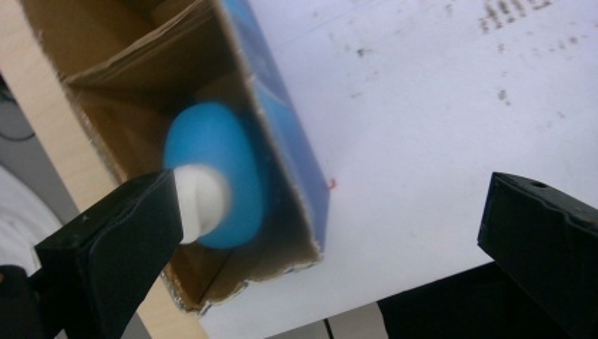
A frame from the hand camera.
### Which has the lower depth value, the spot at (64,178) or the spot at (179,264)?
Of the spot at (64,178) and the spot at (179,264), the shallower in depth is the spot at (179,264).

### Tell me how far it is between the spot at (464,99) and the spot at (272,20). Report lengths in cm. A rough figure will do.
The spot at (272,20) lies at a distance from the spot at (464,99) of about 21cm.

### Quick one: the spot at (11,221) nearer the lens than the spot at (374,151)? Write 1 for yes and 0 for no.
0

